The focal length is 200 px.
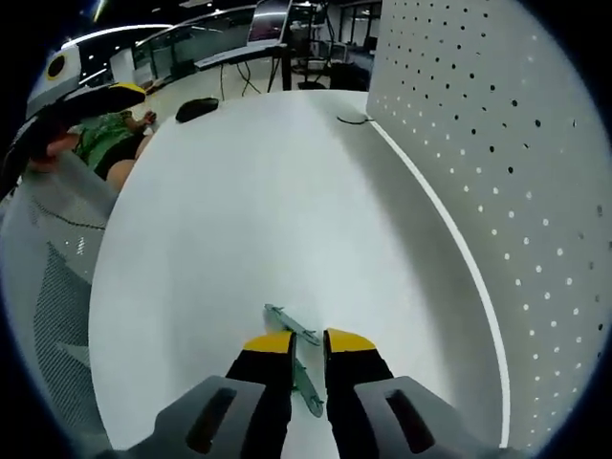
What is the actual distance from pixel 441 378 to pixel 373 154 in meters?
0.265

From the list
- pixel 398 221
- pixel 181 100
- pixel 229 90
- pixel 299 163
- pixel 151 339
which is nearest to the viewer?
pixel 151 339

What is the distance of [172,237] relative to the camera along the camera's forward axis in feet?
0.546

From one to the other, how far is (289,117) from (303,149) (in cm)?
11.1

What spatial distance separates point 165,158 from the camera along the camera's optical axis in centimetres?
24.1

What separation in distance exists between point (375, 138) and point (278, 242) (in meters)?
0.226

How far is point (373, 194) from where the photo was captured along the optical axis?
20.3 cm

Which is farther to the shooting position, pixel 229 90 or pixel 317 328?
pixel 229 90

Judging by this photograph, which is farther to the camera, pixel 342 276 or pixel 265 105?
pixel 265 105

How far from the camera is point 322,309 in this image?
139 millimetres

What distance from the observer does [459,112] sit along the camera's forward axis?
0.413ft

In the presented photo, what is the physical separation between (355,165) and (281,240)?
132mm

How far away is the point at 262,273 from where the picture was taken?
152 millimetres

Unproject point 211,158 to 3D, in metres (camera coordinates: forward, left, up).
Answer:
(0.234, 0.130, 0.105)

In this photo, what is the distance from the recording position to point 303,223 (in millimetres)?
180

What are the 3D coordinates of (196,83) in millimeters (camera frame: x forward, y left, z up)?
(2309, 1935, 2625)

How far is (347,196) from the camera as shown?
0.200m

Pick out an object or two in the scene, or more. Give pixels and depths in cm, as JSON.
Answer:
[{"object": "smooth white table", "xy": [240, 200], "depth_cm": 19.3}]
